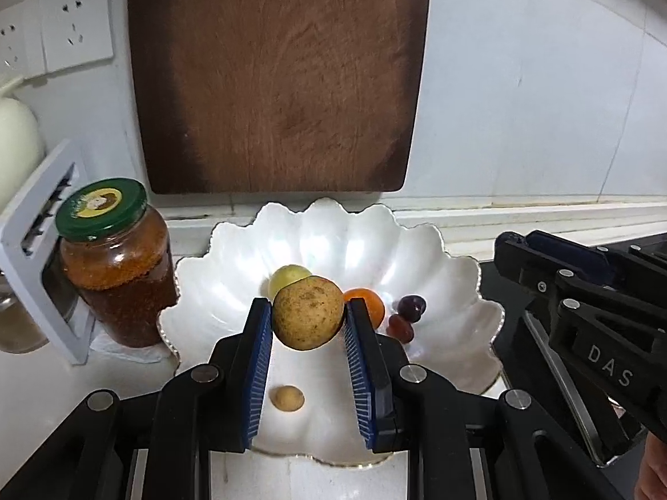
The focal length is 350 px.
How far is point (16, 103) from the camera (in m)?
0.232
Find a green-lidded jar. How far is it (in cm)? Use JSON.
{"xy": [116, 257], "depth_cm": 24.0}
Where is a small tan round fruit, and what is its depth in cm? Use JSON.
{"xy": [310, 305], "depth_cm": 11.0}
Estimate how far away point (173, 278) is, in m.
0.297
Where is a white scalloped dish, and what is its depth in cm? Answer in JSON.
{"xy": [364, 249], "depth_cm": 38.8}
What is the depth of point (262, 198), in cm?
39.6
